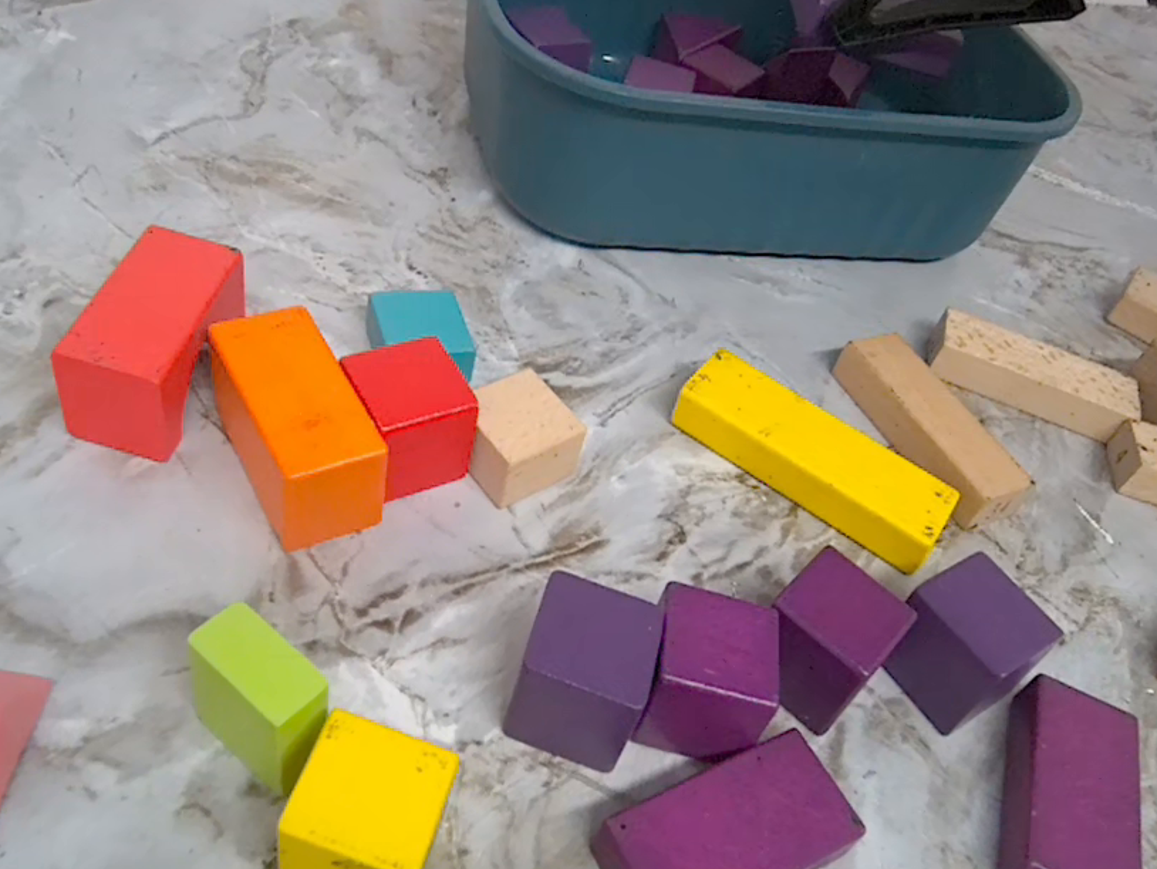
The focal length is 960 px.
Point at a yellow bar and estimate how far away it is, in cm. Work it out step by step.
Location: (783, 437)
Edges: (689, 379), (939, 537)
Apparent size = sqrt((939 - 689)**2 + (537 - 379)**2) = 296 px
Real size ~ 8.9 cm
Distance from the camera = focal length * real size / apparent size = 960 * 8.9 / 296 = 28.9 cm
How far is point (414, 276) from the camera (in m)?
0.342
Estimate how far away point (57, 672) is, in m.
0.226
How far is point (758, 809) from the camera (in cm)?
22.4
